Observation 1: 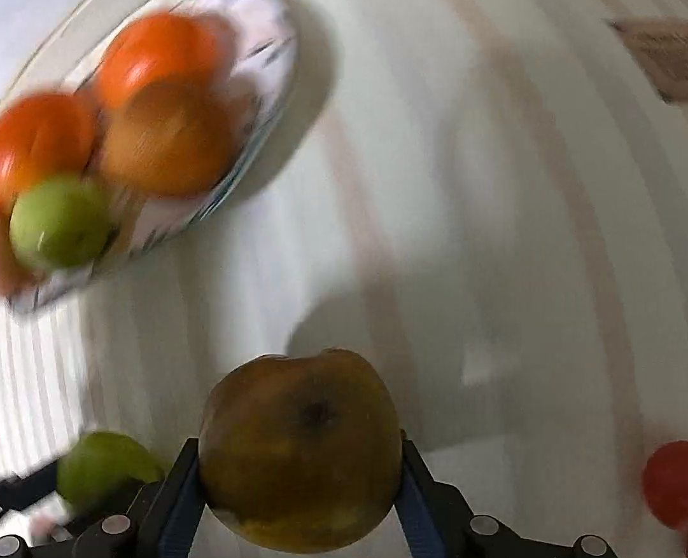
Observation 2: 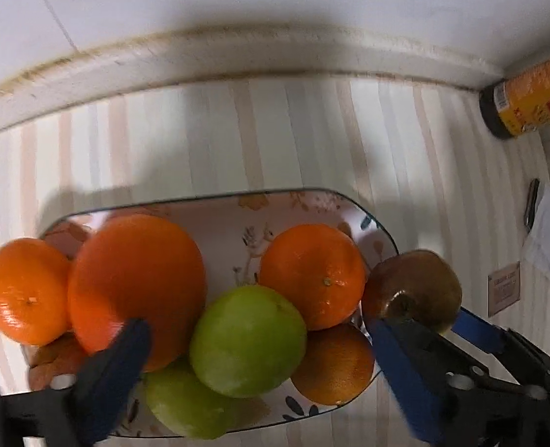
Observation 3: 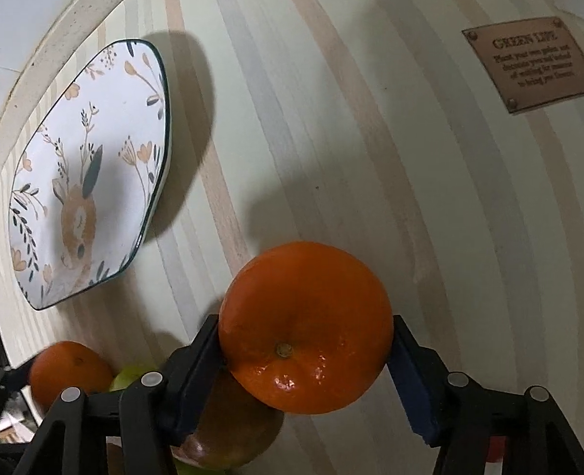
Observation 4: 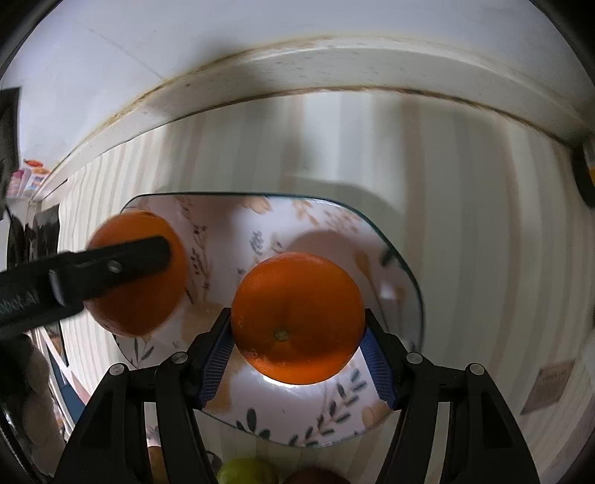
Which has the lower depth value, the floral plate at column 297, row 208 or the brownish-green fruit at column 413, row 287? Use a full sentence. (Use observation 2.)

Comparing the floral plate at column 297, row 208 and the brownish-green fruit at column 413, row 287, the smaller distance from the camera belongs to the brownish-green fruit.

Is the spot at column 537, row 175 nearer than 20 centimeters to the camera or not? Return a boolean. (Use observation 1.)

true

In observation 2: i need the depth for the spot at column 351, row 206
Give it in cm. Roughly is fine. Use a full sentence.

Seen from the camera, the spot at column 351, row 206 lies at a depth of 20 centimeters.

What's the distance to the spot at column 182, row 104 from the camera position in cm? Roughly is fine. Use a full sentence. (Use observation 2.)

The spot at column 182, row 104 appears at a camera distance of 21 centimeters.

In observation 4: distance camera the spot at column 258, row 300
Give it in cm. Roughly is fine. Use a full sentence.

From the lens, the spot at column 258, row 300 is about 9 centimeters away.

